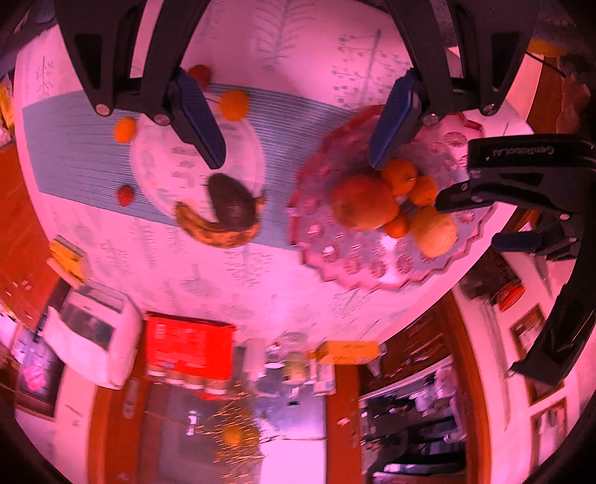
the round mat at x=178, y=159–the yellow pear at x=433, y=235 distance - 34.1 cm
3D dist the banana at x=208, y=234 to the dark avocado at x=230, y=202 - 8.7 cm
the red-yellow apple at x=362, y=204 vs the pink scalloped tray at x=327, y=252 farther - the pink scalloped tray
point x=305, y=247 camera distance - 27.5 cm
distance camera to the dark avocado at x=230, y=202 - 26.0 cm
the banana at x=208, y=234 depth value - 31.8 cm
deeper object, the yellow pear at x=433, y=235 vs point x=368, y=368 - point x=368, y=368
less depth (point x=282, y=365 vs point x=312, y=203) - point x=312, y=203
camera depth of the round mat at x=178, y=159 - 26.8 cm
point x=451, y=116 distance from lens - 16.1 cm
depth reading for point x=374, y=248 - 33.1 cm
